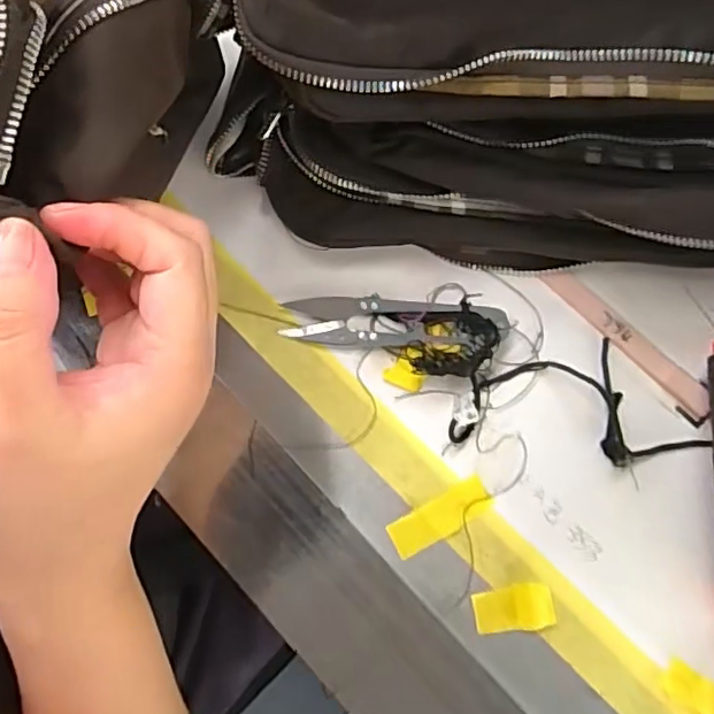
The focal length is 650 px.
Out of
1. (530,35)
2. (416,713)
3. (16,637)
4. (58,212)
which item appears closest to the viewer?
(58,212)

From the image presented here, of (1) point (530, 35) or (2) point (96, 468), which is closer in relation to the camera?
(2) point (96, 468)

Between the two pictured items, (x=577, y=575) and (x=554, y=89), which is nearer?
(x=554, y=89)

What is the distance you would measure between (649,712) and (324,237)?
23.4cm

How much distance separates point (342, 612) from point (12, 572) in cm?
15.1

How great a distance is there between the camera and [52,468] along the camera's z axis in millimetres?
177

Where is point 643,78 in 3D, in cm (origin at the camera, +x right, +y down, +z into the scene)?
(10.6, -10.4, 23.9)

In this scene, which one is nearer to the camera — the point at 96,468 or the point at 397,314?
the point at 96,468

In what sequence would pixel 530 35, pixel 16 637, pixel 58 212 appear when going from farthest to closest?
1. pixel 530 35
2. pixel 16 637
3. pixel 58 212

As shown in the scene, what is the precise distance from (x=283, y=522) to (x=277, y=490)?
0.54 inches

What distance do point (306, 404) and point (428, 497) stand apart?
0.07 metres

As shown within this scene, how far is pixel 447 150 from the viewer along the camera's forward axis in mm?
278

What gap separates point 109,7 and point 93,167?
5.4 centimetres

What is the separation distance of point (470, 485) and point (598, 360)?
0.275 ft

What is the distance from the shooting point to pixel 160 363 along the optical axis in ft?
0.61

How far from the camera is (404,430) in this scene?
12.16 inches

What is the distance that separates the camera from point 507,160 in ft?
0.92

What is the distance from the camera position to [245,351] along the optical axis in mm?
309

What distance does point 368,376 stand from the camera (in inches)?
12.26

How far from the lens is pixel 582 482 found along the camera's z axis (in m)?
0.31

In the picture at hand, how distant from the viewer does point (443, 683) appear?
0.30m

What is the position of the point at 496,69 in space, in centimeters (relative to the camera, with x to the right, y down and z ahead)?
(5.2, -10.9, 23.7)

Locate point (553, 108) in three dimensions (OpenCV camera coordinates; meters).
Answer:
(0.082, -0.106, 0.270)
